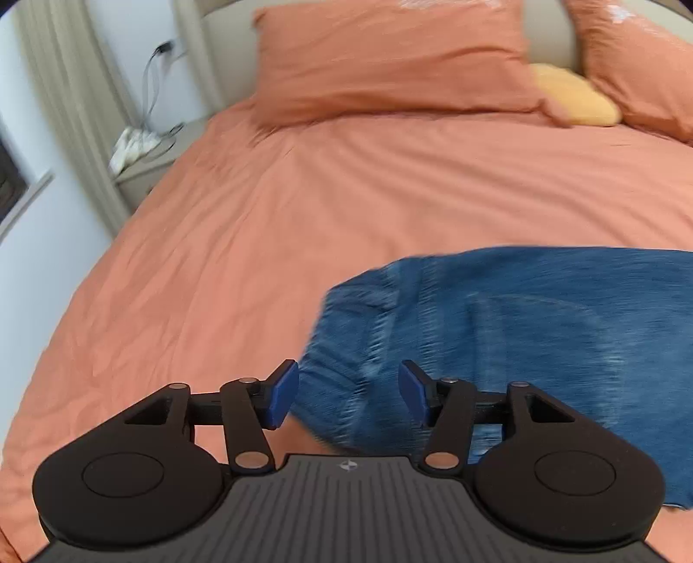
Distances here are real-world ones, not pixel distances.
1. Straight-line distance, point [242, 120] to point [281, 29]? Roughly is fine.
27 centimeters
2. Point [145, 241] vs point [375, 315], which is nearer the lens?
point [375, 315]
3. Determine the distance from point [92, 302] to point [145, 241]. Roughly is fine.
14 centimeters
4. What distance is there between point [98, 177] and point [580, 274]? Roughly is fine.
131 centimeters
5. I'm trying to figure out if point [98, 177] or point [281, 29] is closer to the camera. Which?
point [281, 29]
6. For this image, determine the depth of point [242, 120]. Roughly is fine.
74 centimeters
